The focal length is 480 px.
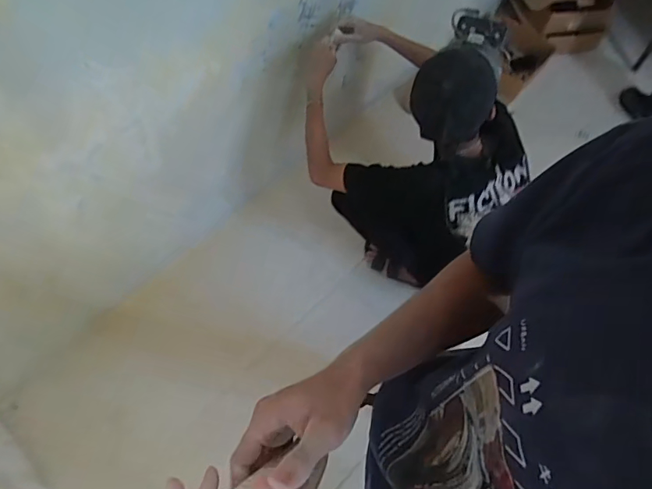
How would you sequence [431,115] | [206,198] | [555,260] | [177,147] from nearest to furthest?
1. [555,260]
2. [431,115]
3. [177,147]
4. [206,198]

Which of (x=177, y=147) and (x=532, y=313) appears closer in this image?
(x=532, y=313)

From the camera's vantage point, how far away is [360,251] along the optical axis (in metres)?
1.559

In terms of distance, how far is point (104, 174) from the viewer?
1.042m

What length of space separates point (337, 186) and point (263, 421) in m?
0.849

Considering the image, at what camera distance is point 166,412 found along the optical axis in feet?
4.226

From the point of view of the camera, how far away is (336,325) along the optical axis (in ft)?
4.851

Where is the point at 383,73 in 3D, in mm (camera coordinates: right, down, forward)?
(184, -549, 1536)

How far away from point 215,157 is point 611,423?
3.981 ft

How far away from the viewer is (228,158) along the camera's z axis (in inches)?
52.21

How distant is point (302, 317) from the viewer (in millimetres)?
1450

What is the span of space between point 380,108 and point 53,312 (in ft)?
3.990

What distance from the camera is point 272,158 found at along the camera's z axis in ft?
4.633

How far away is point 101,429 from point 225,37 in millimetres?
995

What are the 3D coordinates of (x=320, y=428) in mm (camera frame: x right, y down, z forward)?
(-4, 133, 348)

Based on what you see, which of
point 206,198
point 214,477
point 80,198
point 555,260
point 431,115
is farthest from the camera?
point 206,198

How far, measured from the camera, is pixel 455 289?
428 mm

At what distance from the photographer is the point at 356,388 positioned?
15.15 inches

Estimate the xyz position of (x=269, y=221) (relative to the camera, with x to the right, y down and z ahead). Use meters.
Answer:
(-0.176, -0.071, 1.493)

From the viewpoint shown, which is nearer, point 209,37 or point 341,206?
point 209,37

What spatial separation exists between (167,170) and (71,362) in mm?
531

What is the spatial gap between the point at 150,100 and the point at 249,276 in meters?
0.572

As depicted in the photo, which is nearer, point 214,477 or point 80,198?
point 214,477
